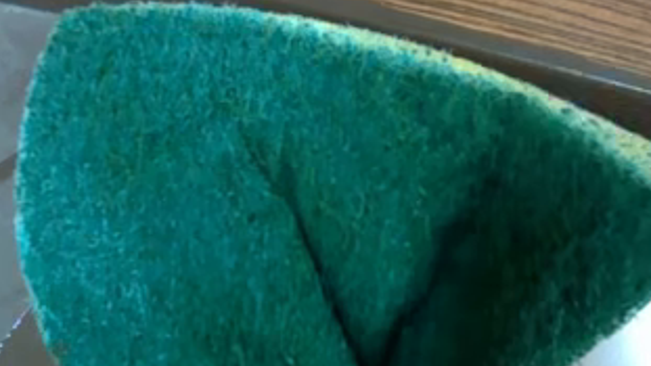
What distance is the green sponge at pixel (348, 264) from the camera at in cm? -> The green sponge at pixel (348, 264) is at a depth of 7.5 centimetres.
Is the gap between the camera and the spot at pixel (518, 304) smaller than 10 centimetres? -> Yes.
What's the camera's distance to the spot at pixel (463, 162) in cm? -> The range from the camera to the spot at pixel (463, 162) is 7.3 centimetres.
